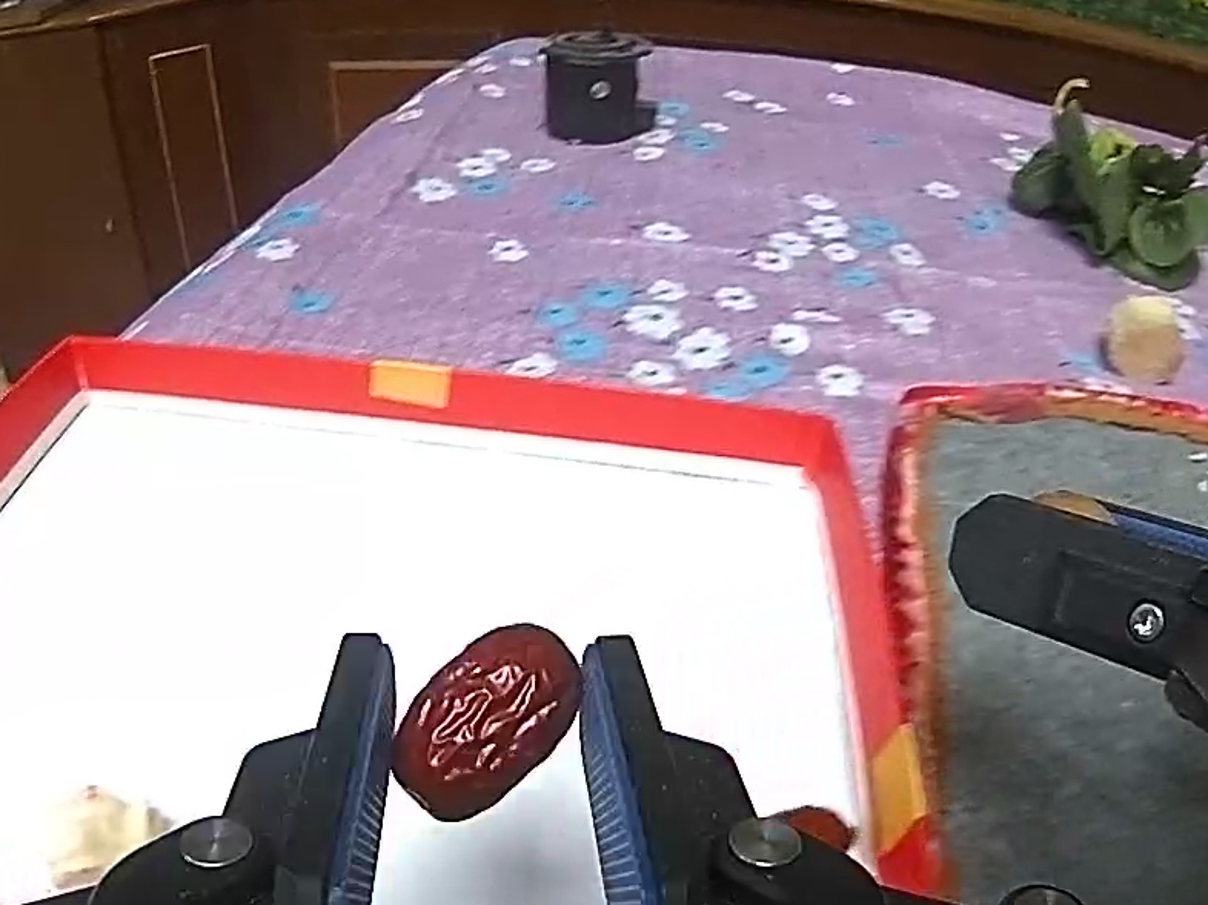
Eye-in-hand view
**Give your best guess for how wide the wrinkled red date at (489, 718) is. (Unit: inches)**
roughly 0.7 in

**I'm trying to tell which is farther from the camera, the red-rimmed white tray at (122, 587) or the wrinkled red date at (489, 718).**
That's the red-rimmed white tray.

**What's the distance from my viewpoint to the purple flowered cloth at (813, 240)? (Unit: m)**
I'd estimate 0.452 m.

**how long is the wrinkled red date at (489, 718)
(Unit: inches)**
1.1 in.

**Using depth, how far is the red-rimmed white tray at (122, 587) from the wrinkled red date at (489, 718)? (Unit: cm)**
The distance is about 17.2 cm.

